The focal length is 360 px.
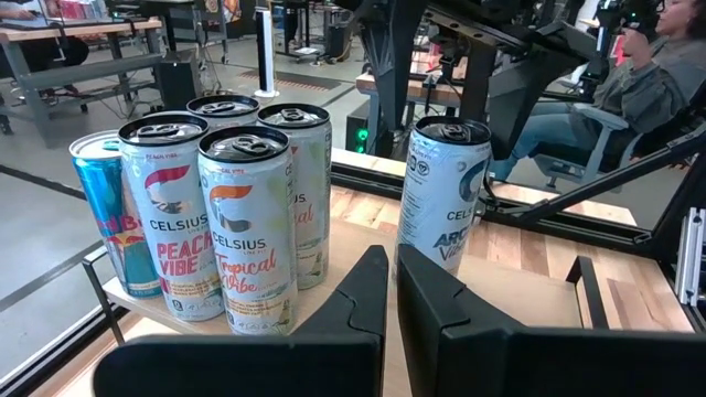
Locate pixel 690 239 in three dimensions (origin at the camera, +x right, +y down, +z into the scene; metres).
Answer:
(0.529, 0.061, 0.559)

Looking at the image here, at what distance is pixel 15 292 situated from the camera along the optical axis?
5.196 ft

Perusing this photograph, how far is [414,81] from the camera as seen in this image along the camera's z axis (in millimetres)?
1707

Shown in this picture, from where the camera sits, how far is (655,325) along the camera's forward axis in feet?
1.629

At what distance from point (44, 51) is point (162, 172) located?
3622 millimetres

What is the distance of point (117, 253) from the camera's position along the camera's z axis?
27.8 cm

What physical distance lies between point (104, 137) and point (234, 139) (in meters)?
0.116

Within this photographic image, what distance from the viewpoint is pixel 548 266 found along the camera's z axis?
59.7 cm

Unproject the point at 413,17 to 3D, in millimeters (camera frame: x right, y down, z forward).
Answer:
(34, -108, 207)

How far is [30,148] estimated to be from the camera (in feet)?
9.223

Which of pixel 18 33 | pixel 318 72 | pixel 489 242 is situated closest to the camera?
pixel 489 242

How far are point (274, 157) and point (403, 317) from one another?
0.143 meters

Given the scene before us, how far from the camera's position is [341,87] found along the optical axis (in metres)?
4.586

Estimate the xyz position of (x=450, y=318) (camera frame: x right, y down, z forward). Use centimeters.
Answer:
(1.7, 2.1, 6.3)

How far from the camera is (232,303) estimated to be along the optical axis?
0.841 ft

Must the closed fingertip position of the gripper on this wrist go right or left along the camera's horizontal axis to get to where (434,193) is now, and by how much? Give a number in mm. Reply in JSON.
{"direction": "right", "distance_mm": 43}

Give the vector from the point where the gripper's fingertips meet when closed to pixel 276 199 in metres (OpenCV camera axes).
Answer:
(-0.058, -0.021, 0.107)

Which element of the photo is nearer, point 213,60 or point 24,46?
point 24,46

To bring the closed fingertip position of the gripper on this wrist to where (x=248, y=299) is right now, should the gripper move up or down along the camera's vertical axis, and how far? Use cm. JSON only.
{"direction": "down", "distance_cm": 4.9}

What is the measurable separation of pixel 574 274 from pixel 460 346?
0.354 meters

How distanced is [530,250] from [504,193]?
181mm

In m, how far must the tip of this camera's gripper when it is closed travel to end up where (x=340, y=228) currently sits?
0.304

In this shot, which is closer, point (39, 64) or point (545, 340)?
point (545, 340)

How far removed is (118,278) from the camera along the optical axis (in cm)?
29.9

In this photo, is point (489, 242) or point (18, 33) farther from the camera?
point (18, 33)

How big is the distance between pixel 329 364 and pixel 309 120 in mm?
238

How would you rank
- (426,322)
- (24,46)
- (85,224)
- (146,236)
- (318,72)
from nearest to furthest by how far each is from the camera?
1. (426,322)
2. (146,236)
3. (85,224)
4. (24,46)
5. (318,72)
